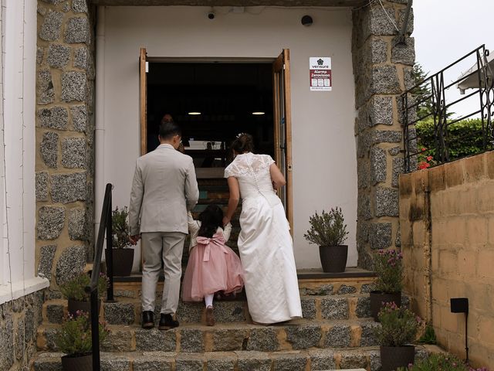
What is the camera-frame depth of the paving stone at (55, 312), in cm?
578.9
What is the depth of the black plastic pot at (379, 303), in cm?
580.1
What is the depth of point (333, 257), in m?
6.449
